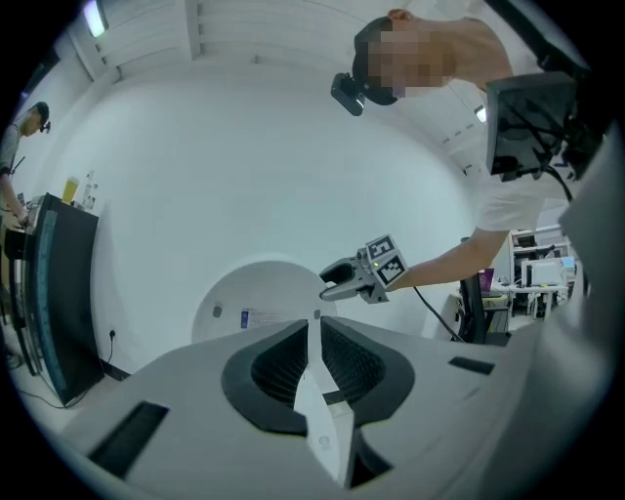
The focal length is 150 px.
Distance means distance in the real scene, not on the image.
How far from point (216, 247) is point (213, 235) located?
6.1 centimetres

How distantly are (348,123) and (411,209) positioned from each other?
0.89 m

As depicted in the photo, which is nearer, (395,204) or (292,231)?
(292,231)

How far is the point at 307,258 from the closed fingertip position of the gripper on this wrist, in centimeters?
66.0

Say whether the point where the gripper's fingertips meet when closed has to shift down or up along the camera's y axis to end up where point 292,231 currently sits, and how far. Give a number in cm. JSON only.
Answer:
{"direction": "up", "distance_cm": 13.4}

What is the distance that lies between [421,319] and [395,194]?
1.03 meters

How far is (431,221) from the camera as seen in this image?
1.15m

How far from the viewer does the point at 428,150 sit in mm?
1377

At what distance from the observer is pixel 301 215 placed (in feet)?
2.58

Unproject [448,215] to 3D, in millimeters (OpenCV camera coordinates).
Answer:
(1505, -358, 1292)

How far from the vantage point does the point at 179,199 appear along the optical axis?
0.60 m

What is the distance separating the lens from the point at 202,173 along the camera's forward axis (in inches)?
25.58

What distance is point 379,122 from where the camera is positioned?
3.752ft

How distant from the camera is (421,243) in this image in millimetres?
1058

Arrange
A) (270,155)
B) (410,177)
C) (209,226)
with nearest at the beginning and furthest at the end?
(209,226), (270,155), (410,177)

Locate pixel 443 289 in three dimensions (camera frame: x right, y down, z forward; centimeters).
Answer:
(122.6, 39.9, 110.1)

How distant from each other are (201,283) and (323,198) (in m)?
0.79

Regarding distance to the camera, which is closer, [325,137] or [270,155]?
[270,155]

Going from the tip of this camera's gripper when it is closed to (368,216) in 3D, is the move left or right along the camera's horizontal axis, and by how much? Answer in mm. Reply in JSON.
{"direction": "right", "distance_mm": 351}

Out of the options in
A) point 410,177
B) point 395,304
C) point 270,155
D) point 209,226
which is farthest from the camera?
point 410,177

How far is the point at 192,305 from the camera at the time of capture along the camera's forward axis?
1.870 ft

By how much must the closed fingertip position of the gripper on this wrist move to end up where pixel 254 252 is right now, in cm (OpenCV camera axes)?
(-29.7, -2.8, 58.3)

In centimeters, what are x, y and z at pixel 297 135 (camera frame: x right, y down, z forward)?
(-10.9, -75.2, 84.9)

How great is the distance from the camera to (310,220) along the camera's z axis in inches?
31.49

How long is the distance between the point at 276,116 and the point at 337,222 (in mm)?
872

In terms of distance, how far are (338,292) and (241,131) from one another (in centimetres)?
106.7

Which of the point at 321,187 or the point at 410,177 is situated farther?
the point at 410,177
